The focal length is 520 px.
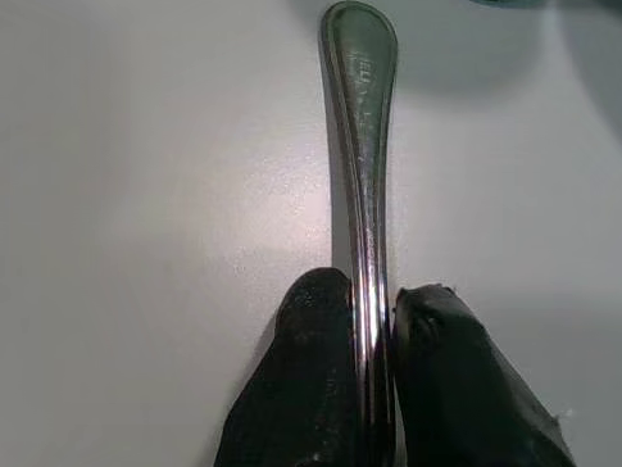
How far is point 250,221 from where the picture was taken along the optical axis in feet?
0.367

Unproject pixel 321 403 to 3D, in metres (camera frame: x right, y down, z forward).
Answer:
(0.001, 0.021, 0.063)

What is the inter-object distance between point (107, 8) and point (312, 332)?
0.095m

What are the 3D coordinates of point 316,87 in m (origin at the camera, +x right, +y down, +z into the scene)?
(0.001, -0.035, 0.128)

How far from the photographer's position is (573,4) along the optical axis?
17.0 cm

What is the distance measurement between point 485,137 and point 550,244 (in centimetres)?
3.2

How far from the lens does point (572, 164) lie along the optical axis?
0.472 ft

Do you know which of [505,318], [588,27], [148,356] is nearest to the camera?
[148,356]

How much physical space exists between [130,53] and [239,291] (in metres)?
0.061

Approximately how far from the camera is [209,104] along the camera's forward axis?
0.121 metres

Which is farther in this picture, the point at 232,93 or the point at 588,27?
the point at 588,27

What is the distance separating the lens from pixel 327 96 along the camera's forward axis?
0.419 feet

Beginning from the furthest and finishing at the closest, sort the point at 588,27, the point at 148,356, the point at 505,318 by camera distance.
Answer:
the point at 588,27 → the point at 505,318 → the point at 148,356

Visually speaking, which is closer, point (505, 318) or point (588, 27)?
point (505, 318)

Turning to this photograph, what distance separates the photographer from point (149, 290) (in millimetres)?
103

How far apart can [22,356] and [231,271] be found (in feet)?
0.132

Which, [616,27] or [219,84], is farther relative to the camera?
[616,27]

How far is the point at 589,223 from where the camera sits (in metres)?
0.137

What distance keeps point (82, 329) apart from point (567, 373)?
10.5 centimetres

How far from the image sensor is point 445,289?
0.324 feet

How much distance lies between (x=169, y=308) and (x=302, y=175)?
0.041m

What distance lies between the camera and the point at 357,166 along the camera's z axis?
0.115m

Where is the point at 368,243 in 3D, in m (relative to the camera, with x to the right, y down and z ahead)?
(0.012, 0.002, 0.108)
